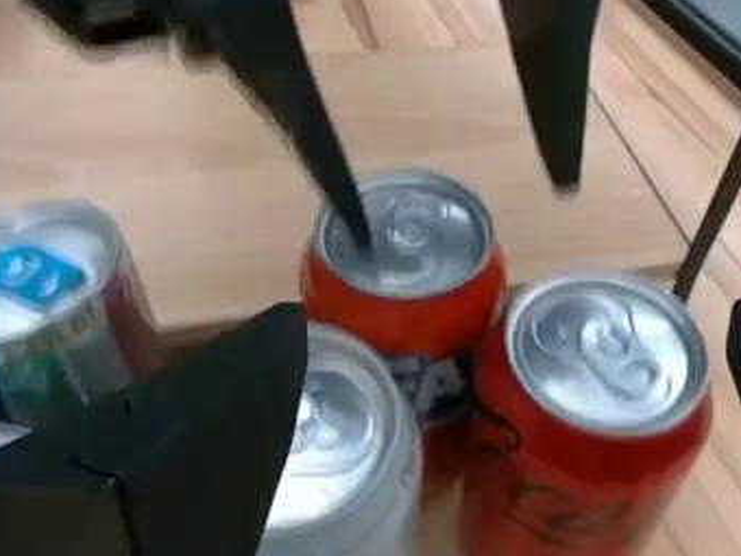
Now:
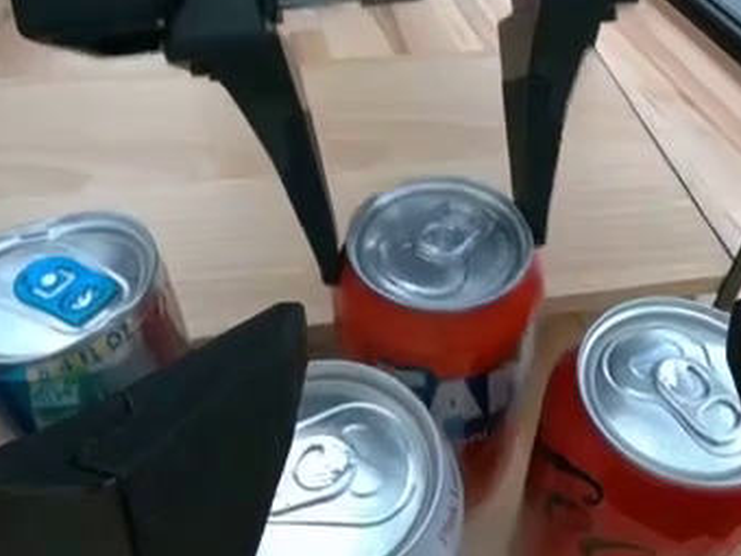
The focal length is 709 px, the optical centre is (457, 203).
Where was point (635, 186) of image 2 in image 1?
[598, 177]
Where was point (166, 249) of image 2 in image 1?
[134, 239]
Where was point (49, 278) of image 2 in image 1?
[15, 266]
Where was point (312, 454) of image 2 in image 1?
hidden
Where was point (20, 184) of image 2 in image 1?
out of view
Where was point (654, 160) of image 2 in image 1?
[617, 151]
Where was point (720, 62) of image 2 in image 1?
[686, 56]
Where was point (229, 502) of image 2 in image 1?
on the gripper
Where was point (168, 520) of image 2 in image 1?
on the gripper
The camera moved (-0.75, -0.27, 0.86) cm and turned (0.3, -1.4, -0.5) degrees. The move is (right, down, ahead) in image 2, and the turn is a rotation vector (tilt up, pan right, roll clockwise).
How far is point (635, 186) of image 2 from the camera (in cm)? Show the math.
Same point in image 1: (598, 177)
Lens distortion: small
Corrected for the turn = (598, 177) rotated by (-0.3, 1.4, 0.5) degrees = (616, 182)
Shift in x = 616 - 635 = -19 px
Pixels from centre = 616 - 457 = 159 px
Depth = (focal length * move right - pixels from centre * move ahead) / shift = (709 * (-0.75) - 159 * 0.86) / (-19) = (-531.75 - 136.74) / (-19) = -668.49 / (-19) = 35.2 cm
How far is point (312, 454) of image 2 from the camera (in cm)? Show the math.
Same point in image 1: hidden, so can't triangulate
Depth ~ 15.3 cm
